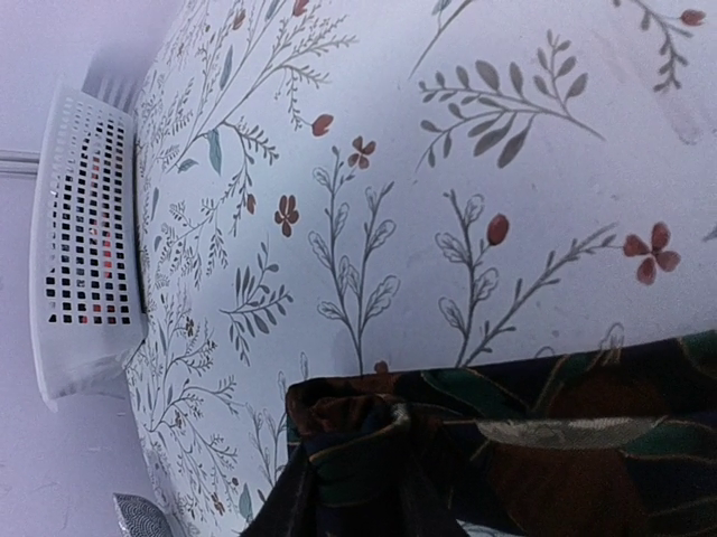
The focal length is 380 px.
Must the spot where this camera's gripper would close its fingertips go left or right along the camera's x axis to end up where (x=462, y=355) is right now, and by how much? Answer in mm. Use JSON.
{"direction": "right", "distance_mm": 28}

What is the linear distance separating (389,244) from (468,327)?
36 mm

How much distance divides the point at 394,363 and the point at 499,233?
0.166 feet

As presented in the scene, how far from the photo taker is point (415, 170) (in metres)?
0.110

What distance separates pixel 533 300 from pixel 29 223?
0.656 m

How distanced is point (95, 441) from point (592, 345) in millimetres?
555

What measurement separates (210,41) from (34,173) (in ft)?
1.554

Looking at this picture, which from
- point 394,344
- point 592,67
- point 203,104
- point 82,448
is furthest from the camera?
point 82,448

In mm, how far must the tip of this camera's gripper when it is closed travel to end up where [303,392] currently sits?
29

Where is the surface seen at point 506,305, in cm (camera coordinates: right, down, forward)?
(3.7, 1.1, 8.9)

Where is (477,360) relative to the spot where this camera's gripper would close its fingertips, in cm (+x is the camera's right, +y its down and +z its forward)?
(3.2, -2.6, 0.1)

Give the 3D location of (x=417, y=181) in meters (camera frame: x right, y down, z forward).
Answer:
(0.018, -0.024, 0.109)

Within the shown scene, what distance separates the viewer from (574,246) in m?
0.077

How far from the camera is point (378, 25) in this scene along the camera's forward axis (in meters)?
0.120

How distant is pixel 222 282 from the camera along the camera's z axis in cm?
19.7

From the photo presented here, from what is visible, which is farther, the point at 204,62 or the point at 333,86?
the point at 204,62

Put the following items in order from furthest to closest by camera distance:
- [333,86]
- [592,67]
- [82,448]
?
1. [82,448]
2. [333,86]
3. [592,67]

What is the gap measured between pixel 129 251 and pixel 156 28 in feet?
0.883

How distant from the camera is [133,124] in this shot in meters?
0.384

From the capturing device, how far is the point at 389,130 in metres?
0.117

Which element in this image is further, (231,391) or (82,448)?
(82,448)

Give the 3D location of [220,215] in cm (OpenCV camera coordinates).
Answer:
(-7.4, -2.6, 20.0)

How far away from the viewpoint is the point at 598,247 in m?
0.073

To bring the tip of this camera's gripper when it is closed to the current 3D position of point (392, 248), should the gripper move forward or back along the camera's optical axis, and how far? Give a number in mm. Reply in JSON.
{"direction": "forward", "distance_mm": 22}

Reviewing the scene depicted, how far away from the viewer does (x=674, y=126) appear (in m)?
0.059

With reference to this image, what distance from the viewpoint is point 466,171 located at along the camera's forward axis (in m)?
0.097

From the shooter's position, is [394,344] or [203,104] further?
[203,104]
